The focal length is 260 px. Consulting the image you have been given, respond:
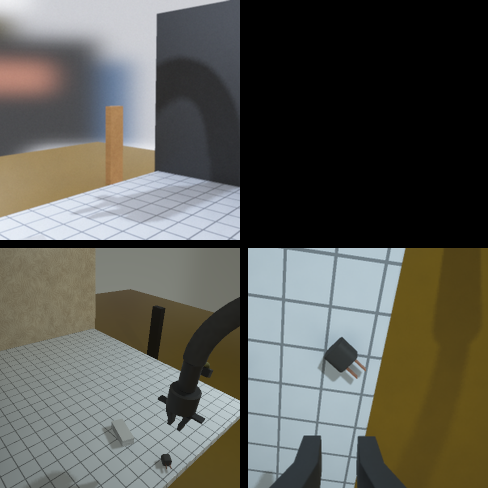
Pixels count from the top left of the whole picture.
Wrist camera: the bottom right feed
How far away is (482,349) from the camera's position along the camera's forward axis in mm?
1148

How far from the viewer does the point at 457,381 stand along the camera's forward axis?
1.202 m

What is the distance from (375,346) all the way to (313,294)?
0.084 m

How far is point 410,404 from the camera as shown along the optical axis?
1240 millimetres

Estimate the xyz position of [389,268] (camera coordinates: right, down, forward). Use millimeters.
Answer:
(20, -94, 252)

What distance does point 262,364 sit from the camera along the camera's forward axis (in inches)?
11.16

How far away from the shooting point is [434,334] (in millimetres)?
1112

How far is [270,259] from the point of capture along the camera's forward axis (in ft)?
0.796

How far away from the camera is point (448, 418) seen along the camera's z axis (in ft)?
4.196

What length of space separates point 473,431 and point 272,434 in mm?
1199

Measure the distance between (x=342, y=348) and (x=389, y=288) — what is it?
74 mm

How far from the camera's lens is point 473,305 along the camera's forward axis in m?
1.073

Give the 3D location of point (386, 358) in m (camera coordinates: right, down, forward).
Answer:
(0.079, -0.041, 1.143)

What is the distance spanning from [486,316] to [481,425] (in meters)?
0.534
